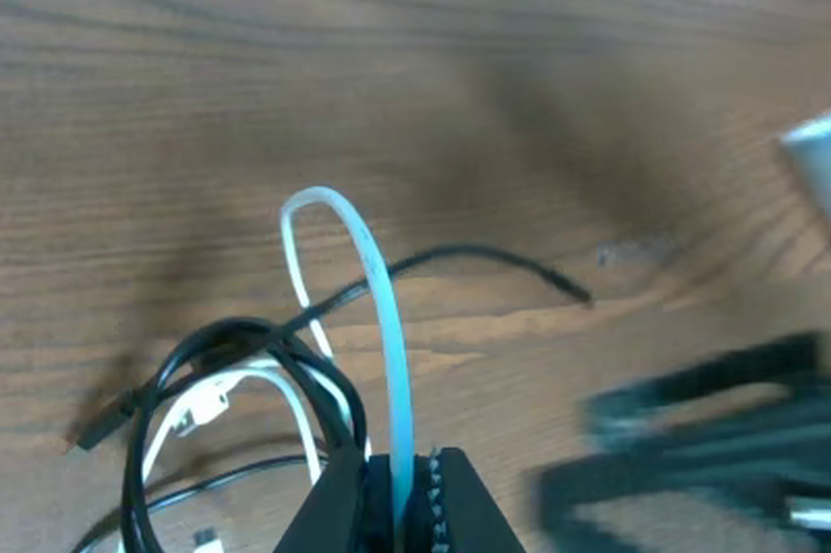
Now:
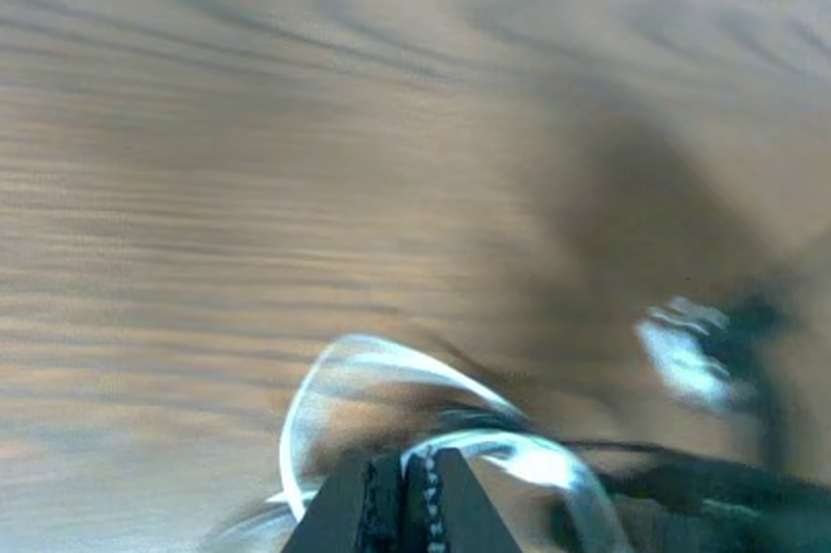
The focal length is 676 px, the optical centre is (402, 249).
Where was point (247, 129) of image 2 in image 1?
[62, 130]
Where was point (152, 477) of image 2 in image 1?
out of view
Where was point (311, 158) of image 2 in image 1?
[138, 151]
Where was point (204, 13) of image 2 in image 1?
out of view
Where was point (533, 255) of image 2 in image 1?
[397, 218]
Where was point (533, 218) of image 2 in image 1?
[392, 180]
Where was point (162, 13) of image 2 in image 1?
out of view
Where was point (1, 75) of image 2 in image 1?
out of view
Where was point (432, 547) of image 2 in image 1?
on the gripper
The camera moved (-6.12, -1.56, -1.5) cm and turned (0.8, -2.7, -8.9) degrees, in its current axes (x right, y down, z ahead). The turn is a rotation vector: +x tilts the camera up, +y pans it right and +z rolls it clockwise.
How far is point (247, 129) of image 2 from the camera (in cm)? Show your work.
In image 1: (62, 130)
Lens distortion: small
With the camera's turn undone = (62, 130) rotated by (-0.8, 2.7, 8.9) degrees = (123, 95)
Disparity in x = 123 - 247 = -124 px
Pixels from centre = 123 - 402 = -279 px
Depth = (focal length * move right - pixels from centre * move ahead) / disparity = (676 * (-6.12) - (-279) * (-1.5)) / (-124) = (-4137.12 - 418.5) / (-124) = -4555.62 / (-124) = 36.7 cm
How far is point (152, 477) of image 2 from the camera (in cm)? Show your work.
In image 1: out of view, so can't triangulate
Depth by eye ~ 30.6 cm
